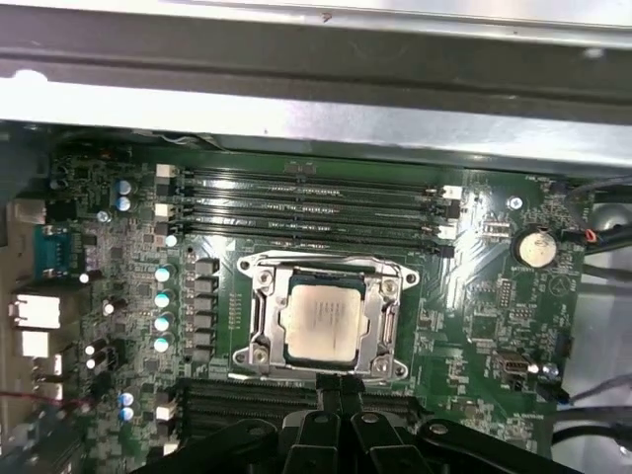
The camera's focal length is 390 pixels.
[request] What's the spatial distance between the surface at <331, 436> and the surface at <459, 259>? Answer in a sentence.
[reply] The segment joining the surface at <331, 436> and the surface at <459, 259> has a length of 5.9 inches.
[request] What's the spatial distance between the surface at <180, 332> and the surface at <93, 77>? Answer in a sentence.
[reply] The segment joining the surface at <180, 332> and the surface at <93, 77> has a length of 7.5 inches.
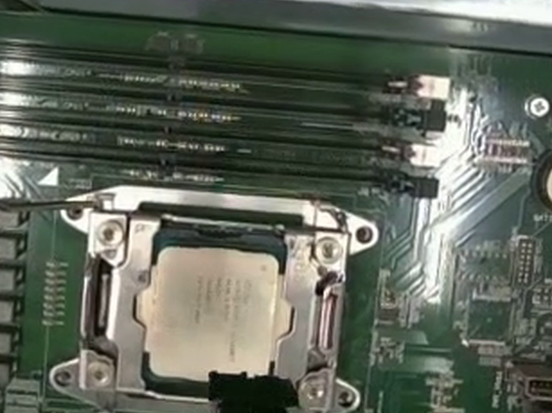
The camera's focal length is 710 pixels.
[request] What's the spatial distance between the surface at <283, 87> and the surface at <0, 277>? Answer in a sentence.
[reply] The segment joining the surface at <283, 87> and the surface at <0, 277> has a length of 4.3 inches.
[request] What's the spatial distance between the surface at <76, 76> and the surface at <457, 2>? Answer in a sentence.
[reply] The segment joining the surface at <76, 76> and the surface at <457, 2> has a length of 6.5 inches.
